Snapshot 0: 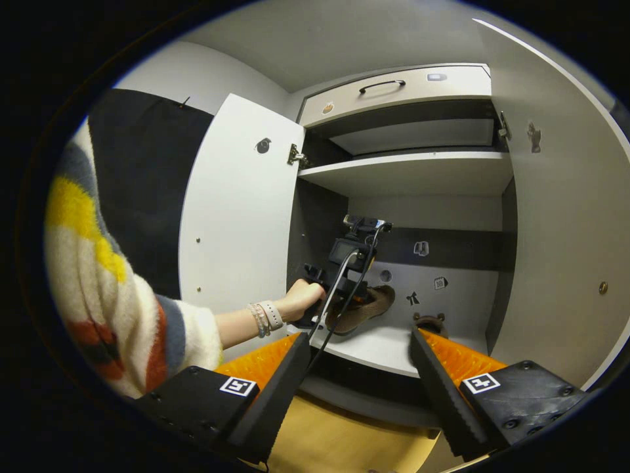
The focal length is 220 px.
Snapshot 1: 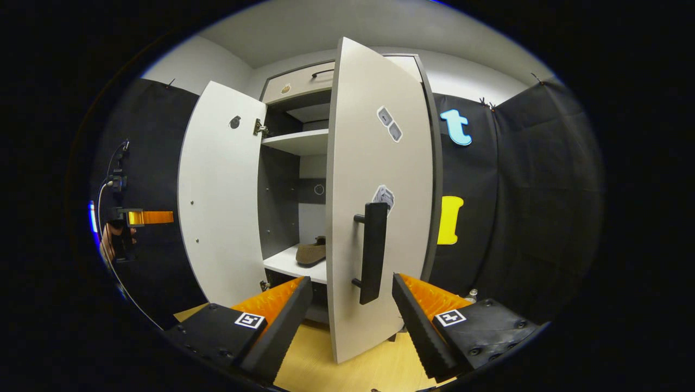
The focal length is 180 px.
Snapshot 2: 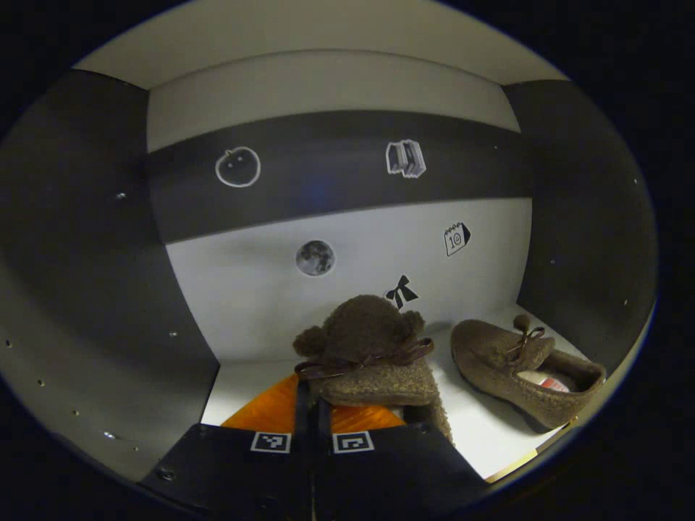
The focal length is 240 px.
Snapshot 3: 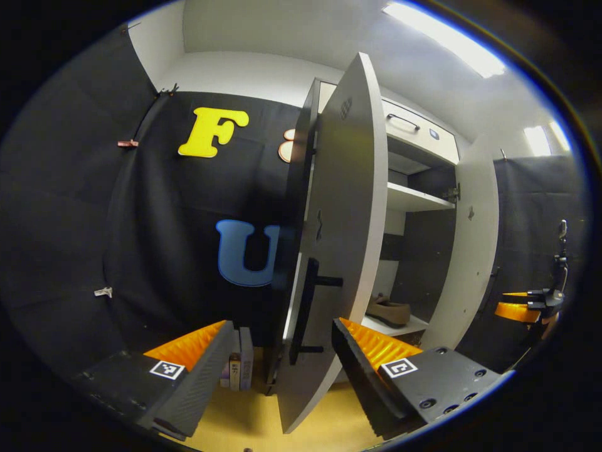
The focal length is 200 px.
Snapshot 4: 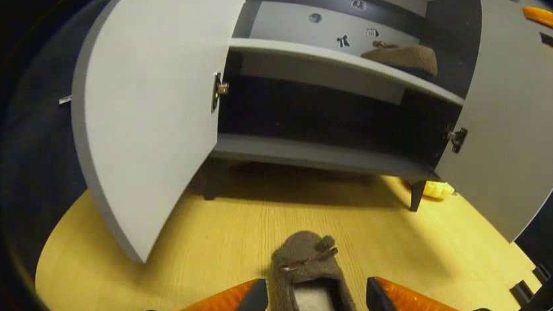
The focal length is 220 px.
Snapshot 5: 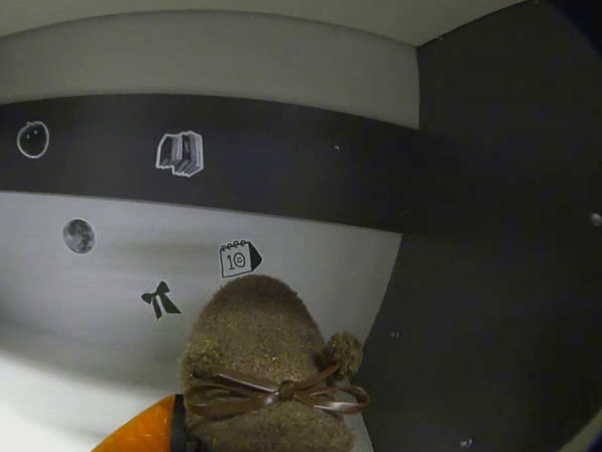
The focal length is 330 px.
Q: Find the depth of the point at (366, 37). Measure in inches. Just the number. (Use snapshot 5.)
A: 11.4
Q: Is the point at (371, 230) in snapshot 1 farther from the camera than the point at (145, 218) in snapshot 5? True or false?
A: False.
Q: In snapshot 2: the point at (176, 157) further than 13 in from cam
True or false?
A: False.
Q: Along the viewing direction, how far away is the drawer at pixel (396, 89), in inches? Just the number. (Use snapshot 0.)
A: 13.5
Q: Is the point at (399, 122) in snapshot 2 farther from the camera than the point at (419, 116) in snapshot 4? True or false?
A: False.
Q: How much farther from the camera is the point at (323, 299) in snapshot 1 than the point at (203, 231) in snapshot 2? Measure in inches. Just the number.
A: 14.7
